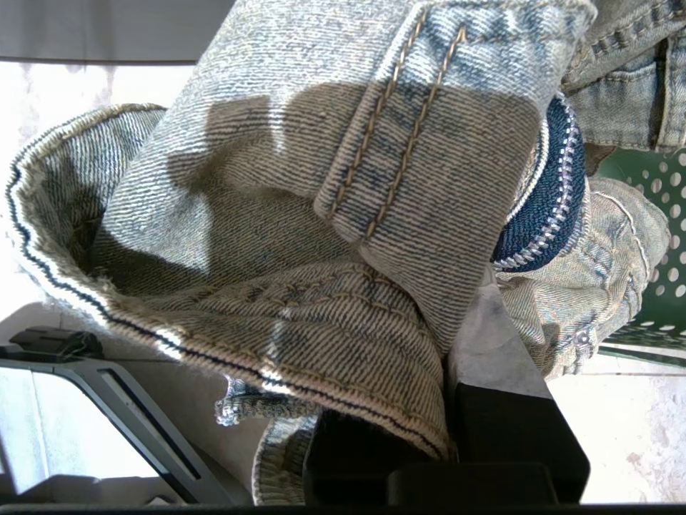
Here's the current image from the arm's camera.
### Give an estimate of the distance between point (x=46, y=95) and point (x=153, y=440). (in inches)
Around 19.4 inches

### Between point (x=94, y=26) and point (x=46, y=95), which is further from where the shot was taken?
Point (x=46, y=95)

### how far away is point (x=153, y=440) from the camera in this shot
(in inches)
Around 15.0 inches

